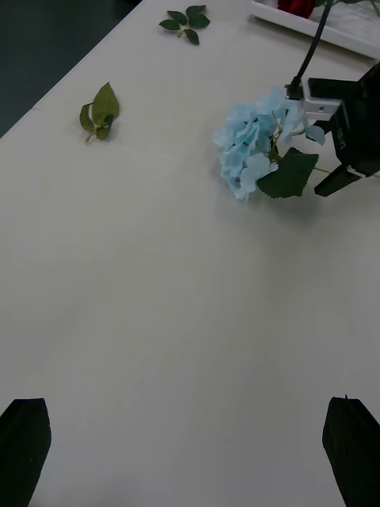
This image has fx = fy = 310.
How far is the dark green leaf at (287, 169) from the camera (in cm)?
39.9
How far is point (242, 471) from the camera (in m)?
0.32
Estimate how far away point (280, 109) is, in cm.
42.6
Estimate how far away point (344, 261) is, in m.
0.45
